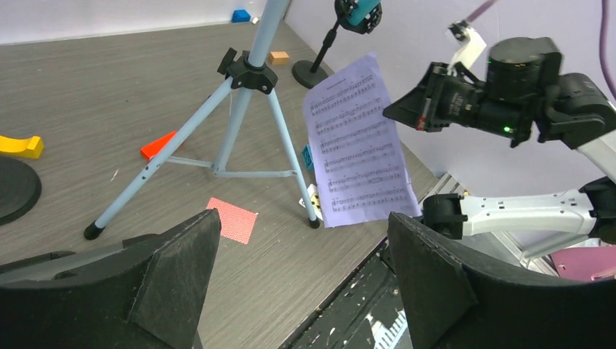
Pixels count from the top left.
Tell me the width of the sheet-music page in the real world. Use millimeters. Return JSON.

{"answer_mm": 168}

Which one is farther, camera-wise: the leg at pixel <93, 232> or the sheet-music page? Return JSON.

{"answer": "sheet-music page"}

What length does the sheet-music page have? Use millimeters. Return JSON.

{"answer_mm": 269}

